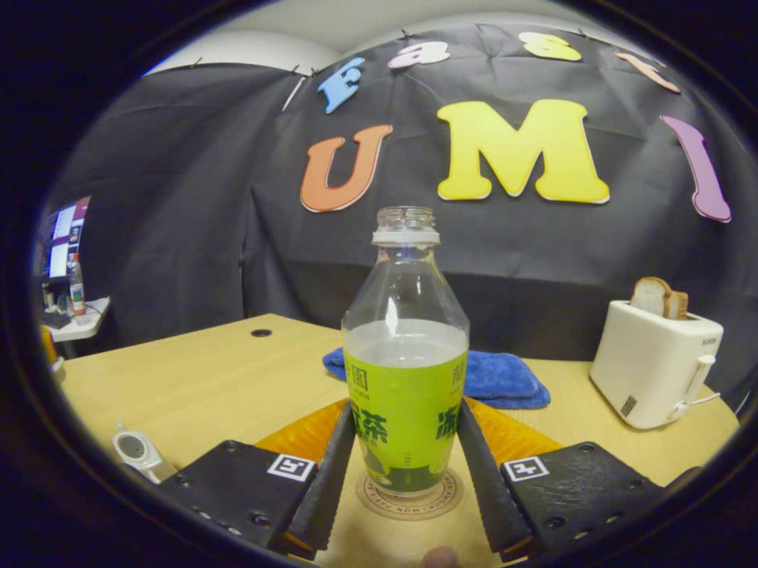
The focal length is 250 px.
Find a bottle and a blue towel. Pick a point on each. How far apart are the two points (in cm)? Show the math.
Bottle: pixel (403, 322), depth ~ 9.6 cm
Blue towel: pixel (500, 381), depth ~ 33.0 cm
Gap in the image plane ~ 19.0 cm
Depth gap = 33.0 - 9.6 = 23.4 cm
Distance = sqrt(gap in the image plane**2 + depth gap**2) = sqrt(19.0**2 + 23.4**2) = 30.1 cm
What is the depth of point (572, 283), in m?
0.398
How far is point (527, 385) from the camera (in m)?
0.311
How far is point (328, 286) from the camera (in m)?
0.666
